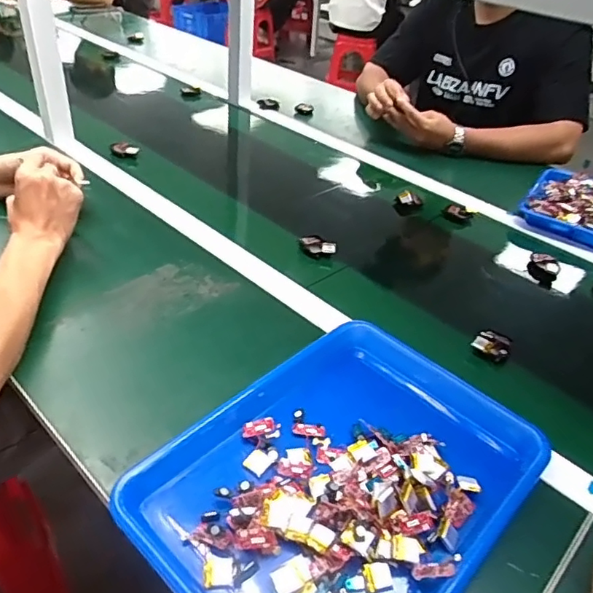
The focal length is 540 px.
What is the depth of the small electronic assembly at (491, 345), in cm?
61.2
